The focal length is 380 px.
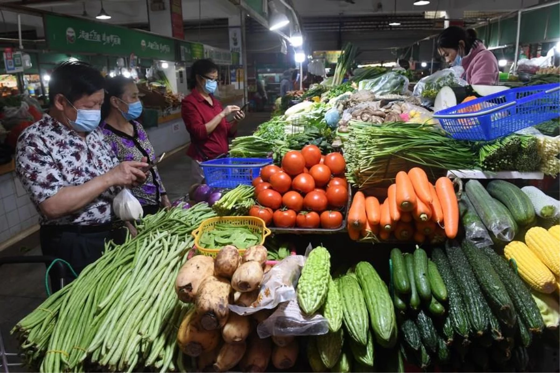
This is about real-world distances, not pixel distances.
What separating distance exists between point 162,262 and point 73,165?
98 cm

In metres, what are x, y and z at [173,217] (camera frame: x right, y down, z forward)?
(-0.78, 0.22, 2.74)

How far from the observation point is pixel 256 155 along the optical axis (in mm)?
3357

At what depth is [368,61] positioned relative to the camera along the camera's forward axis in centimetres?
2373

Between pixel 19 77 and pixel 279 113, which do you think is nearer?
pixel 279 113

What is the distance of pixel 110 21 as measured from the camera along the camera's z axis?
1689cm

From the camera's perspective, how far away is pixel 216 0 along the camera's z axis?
1491 centimetres

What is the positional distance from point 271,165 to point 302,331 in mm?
1252

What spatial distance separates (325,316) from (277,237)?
91 centimetres

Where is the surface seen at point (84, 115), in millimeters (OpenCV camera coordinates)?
(-1335, -487, 2566)

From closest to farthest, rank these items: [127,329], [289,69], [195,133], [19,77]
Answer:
1. [127,329]
2. [195,133]
3. [19,77]
4. [289,69]

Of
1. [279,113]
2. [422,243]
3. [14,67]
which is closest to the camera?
[422,243]

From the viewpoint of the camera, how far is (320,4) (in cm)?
1571

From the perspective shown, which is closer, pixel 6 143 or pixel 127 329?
pixel 127 329

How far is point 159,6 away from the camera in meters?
11.3

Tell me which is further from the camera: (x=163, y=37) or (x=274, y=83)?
(x=274, y=83)

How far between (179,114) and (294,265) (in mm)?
10925

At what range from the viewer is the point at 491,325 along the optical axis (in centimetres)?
170

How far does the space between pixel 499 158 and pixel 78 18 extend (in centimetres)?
630

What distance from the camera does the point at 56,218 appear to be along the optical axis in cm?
252

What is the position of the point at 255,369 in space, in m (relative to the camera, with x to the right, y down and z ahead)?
(-0.11, 0.85, 1.75)

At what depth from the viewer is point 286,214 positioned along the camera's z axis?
91.2 inches

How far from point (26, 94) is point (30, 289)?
6.38 meters
